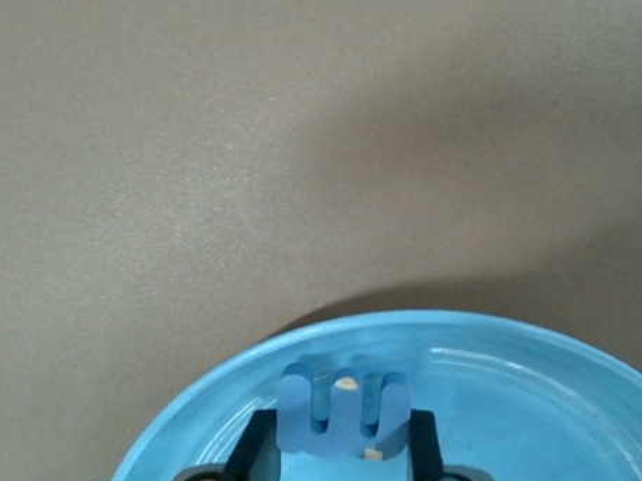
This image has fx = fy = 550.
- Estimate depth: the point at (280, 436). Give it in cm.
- 15.1 centimeters
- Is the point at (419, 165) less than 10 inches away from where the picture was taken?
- yes
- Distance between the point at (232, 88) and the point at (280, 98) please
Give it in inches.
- 0.6 inches
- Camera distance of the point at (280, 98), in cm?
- 16.3 centimeters
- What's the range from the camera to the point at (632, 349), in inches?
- 6.1 inches
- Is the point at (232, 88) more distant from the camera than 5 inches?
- yes
